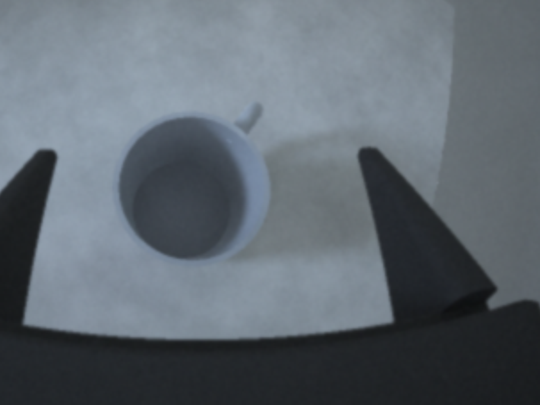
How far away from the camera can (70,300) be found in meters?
0.241

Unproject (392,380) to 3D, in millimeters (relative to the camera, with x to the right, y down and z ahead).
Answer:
(19, 27, 52)

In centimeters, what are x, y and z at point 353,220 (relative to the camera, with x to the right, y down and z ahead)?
(6.9, 1.6, 31.1)

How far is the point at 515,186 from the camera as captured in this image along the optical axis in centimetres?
120.0

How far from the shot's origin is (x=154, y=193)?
0.870 ft

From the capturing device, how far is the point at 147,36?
28.4 centimetres

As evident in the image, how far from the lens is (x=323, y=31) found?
33.3 cm

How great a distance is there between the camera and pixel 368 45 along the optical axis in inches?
13.58

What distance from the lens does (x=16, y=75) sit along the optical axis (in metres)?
0.247

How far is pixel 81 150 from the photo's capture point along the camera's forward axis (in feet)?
0.844
